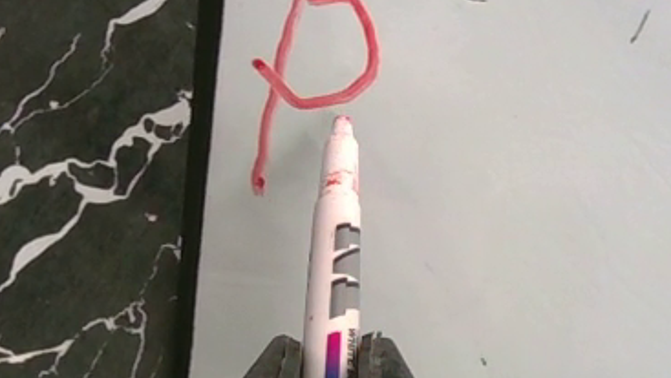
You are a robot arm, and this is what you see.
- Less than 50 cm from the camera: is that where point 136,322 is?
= Yes.
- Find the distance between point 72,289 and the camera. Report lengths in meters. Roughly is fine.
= 0.31
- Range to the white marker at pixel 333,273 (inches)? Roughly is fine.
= 6
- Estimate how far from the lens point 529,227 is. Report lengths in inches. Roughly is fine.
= 9
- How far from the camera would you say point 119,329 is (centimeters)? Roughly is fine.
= 31
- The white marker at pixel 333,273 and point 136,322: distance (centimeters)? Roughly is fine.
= 19
